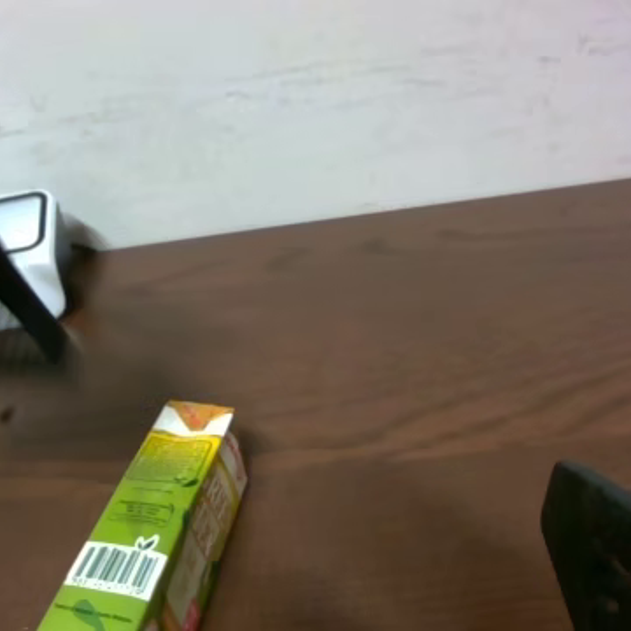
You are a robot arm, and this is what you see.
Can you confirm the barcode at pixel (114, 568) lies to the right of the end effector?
No.

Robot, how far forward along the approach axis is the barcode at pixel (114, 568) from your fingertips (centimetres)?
~8.5 cm.

